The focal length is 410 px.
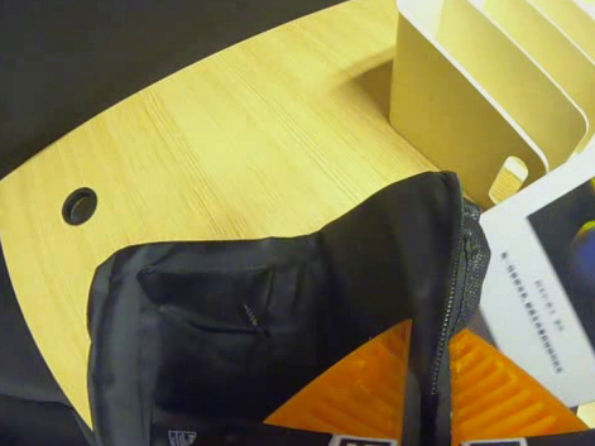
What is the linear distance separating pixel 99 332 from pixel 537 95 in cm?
50.1

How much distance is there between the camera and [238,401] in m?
0.310

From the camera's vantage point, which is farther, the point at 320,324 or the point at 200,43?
the point at 200,43

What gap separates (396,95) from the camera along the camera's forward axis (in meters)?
0.440

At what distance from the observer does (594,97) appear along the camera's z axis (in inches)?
13.85

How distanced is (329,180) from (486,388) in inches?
15.22

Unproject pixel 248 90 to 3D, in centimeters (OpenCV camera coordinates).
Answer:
(-7.9, -20.7, 54.8)

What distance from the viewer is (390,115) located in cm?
48.1

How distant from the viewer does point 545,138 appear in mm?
364

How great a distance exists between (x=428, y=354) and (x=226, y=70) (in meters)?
0.571

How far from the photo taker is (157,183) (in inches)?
19.32

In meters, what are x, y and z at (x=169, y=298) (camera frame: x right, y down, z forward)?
(-0.121, 0.079, 0.357)

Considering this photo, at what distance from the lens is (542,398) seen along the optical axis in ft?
0.271

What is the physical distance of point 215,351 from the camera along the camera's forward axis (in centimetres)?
33.5

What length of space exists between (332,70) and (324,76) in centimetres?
2.0

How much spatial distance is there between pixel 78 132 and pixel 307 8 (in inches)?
17.02

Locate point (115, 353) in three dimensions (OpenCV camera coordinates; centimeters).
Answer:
(-17.1, 13.2, 32.2)

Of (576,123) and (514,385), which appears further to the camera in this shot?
(576,123)

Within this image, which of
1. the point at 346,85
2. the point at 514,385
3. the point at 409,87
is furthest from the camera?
the point at 346,85

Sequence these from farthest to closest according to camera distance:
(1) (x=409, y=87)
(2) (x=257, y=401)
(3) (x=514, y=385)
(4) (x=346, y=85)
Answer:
(4) (x=346, y=85) > (1) (x=409, y=87) > (2) (x=257, y=401) > (3) (x=514, y=385)

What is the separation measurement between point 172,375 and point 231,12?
1.717 ft

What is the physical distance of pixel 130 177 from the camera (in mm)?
501

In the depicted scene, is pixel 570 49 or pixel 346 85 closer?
pixel 570 49
